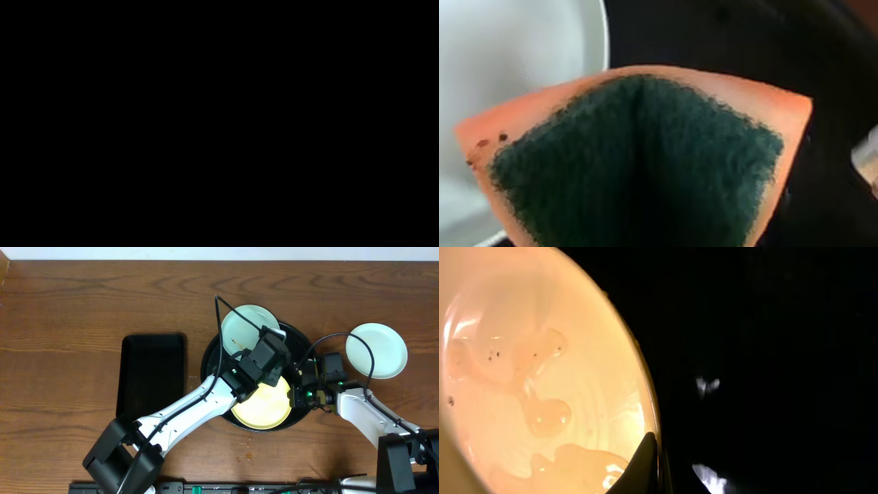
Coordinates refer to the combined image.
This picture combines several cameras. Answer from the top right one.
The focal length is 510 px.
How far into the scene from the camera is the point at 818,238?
23.6 centimetres

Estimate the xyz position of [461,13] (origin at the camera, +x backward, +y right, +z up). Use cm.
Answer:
(-22.6, -8.8, 4.9)

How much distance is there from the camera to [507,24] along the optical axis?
227mm

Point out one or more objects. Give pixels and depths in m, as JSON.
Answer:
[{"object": "folded orange sponge", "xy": [641, 196], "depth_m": 0.072}]

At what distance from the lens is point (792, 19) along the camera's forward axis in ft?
0.843

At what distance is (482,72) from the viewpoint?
222mm

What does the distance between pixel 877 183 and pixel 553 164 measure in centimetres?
10.0

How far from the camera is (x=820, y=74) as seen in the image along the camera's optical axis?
0.838 feet

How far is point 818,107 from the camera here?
0.251 m

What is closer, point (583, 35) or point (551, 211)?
point (551, 211)

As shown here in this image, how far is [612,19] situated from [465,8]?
0.221 feet

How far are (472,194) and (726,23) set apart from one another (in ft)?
0.470

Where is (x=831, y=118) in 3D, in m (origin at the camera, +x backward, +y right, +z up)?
(-0.251, 0.084, 0.002)

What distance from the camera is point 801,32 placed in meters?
0.258

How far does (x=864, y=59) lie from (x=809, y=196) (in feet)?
0.241

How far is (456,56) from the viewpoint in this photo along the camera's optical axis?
222 mm
